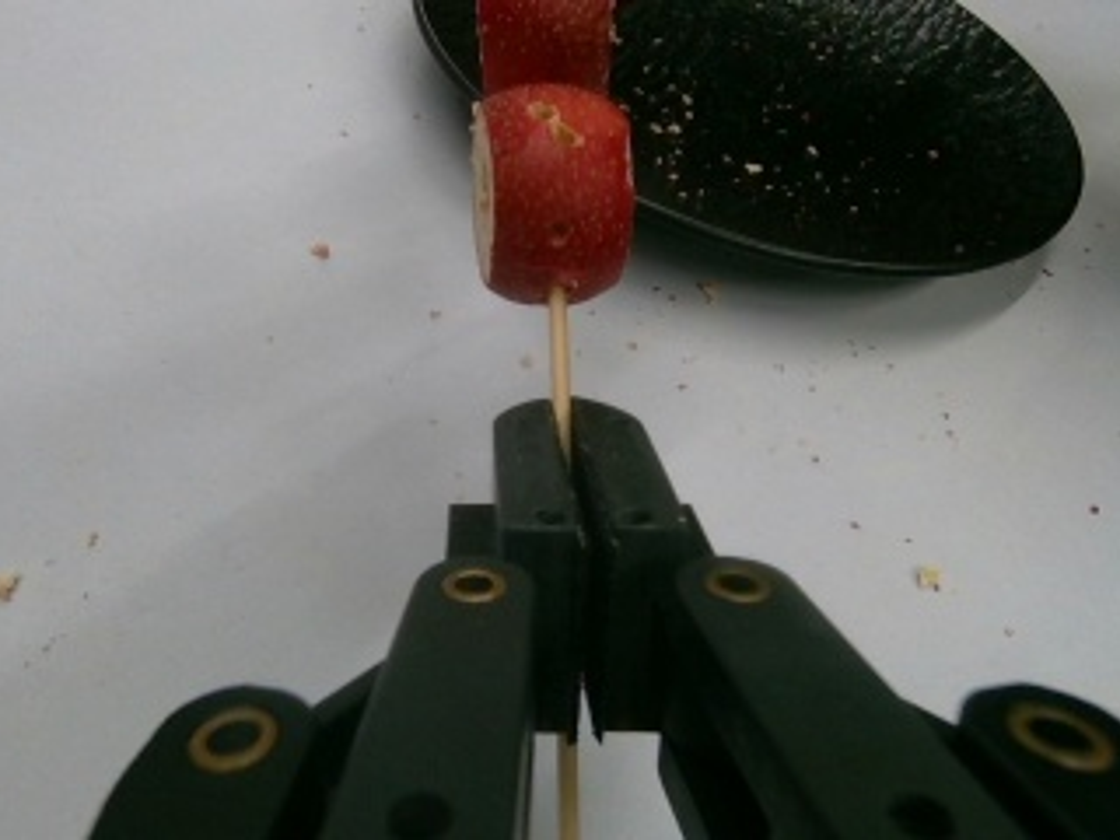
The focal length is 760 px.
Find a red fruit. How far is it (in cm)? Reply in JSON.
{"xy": [551, 152], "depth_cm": 9.1}
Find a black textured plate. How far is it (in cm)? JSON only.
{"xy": [855, 145], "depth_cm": 23.4}
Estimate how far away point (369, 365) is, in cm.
16.4
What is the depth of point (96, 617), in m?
0.12
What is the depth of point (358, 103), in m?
0.22
